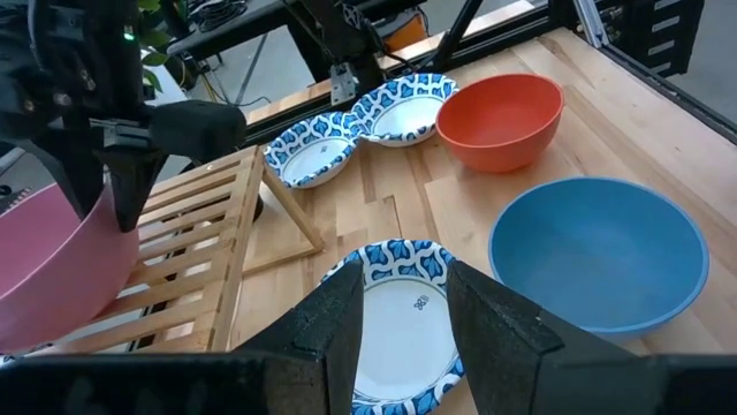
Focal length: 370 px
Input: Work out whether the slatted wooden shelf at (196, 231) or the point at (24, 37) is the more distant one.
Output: the slatted wooden shelf at (196, 231)
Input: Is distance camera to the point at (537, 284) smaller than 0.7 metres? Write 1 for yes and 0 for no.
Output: 1
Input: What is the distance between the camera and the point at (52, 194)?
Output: 32.3 centimetres
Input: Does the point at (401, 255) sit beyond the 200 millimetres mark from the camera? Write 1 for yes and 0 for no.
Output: 1
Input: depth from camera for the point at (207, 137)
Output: 22.0 centimetres
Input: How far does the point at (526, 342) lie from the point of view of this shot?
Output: 6.2 centimetres
